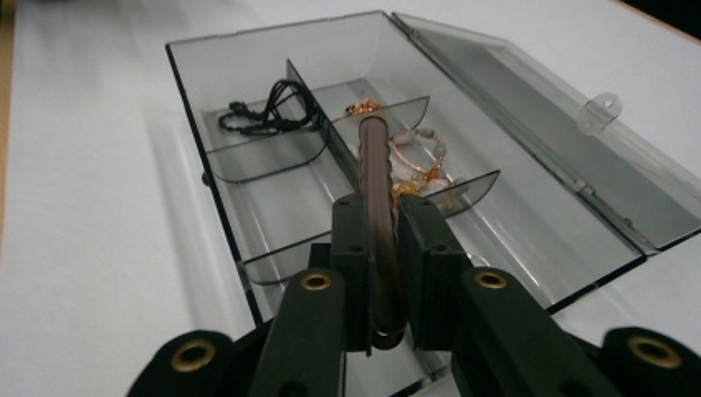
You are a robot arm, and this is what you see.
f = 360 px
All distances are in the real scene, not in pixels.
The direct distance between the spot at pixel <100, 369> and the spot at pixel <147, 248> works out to 4.9 centimetres.
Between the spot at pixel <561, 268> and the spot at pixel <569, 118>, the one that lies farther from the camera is the spot at pixel <569, 118>.
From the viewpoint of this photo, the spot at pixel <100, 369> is 12.6 centimetres away.
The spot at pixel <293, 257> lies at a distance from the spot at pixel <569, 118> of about 20.9 centimetres.
